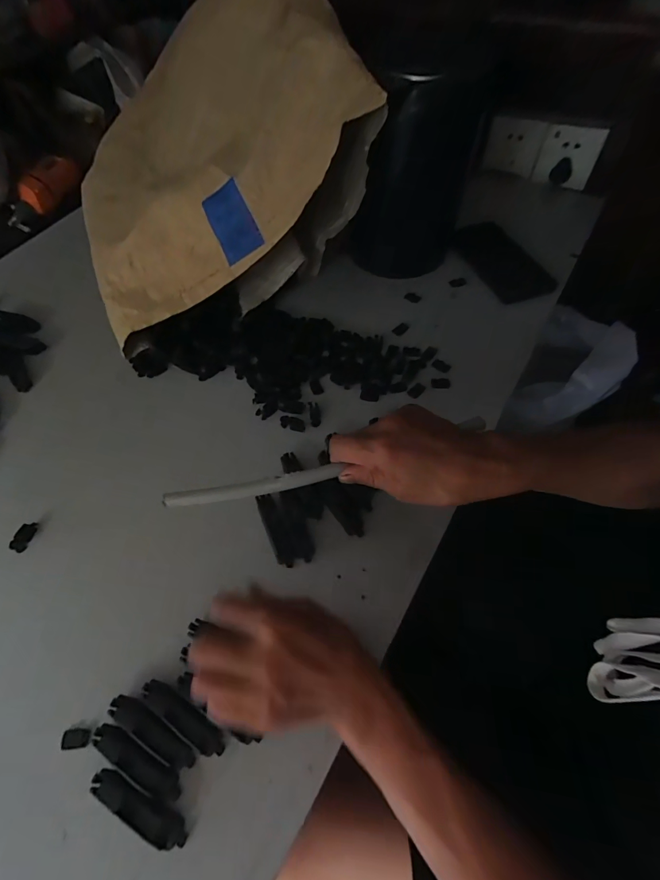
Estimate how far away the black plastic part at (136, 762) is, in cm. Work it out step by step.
Endpoints: (96, 730), (179, 797)
Physical size ≈ 7.8 cm
Size in pixels = sqrt((179 - 96)^2 + (797 - 730)^2) = 107 px
Focal length ≈ 420 px
Distance = focal length * physical size / size in pixels = 420 * 7.8 / 107 = 30.6 cm
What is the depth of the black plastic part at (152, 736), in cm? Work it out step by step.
Endpoints: (113, 699), (193, 764)
Physical size ≈ 7.9 cm
Size in pixels = sqrt((193 - 113)^2 + (764 - 699)^2) = 103 px
Distance = focal length * physical size / size in pixels = 420 * 7.9 / 103 = 32.2 cm
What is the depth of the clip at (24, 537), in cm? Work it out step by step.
Endpoints: (37, 522), (15, 553)
Physical size ≈ 3.7 cm
Size in pixels = sqrt((37 - 15)^2 + (553 - 522)^2) = 38 px
Distance = focal length * physical size / size in pixels = 420 * 3.7 / 38 = 40.9 cm
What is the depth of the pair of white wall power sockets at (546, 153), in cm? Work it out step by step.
Endpoints: (488, 137), (597, 160)
Physical size ≈ 17.7 cm
Size in pixels = sqrt((597 - 488)^2 + (160 - 137)^2) = 111 px
Distance = focal length * physical size / size in pixels = 420 * 17.7 / 111 = 67.0 cm
